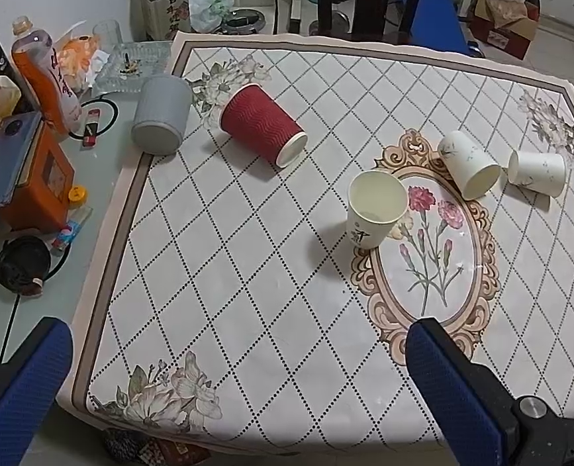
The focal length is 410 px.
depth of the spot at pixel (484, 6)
Approx. 1.839 metres

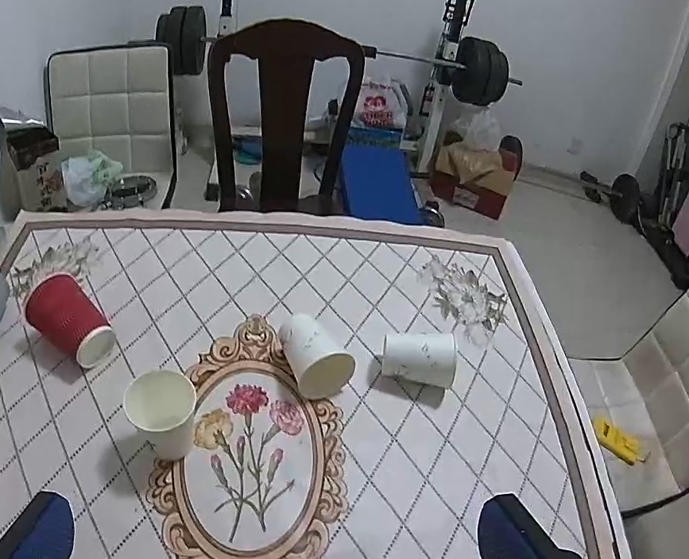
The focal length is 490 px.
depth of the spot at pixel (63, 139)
Approx. 1.345 metres

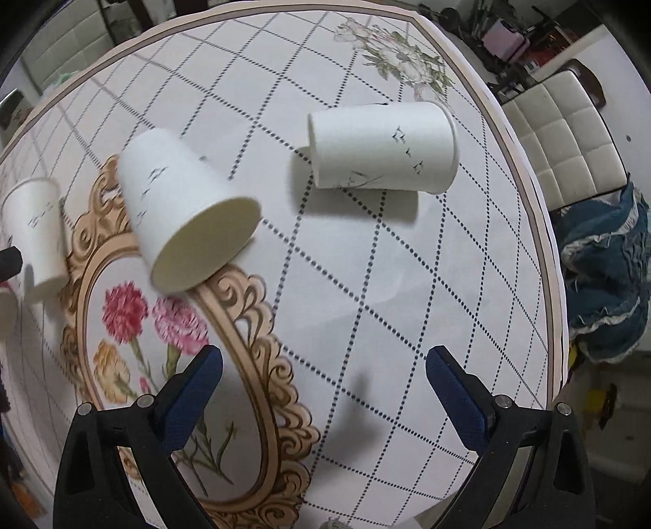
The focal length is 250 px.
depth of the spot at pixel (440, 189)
Approx. 0.150 metres

